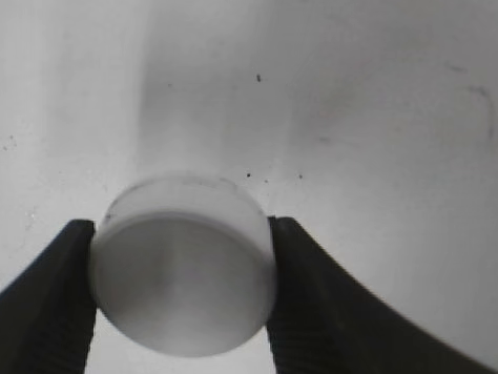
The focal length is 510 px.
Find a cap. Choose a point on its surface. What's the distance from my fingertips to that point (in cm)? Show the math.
Where the fingertips would meet: pixel (182, 257), depth ≈ 12.1 cm
Cap: pixel (183, 266), depth ≈ 10.2 cm
Ahead = object depth − fingertip depth = 10.2 − 12.1 = -1.9 cm
Right of the fingertips ≈ 0.0 cm
Down from the fingertips ≈ -0.2 cm
Distance = √(ahead² + right² + down²) = √((-1.9)² + 0.0² + (-0.2)²) = 1.9 cm
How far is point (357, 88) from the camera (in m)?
0.14
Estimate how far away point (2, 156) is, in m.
0.16
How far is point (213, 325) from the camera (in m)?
0.11
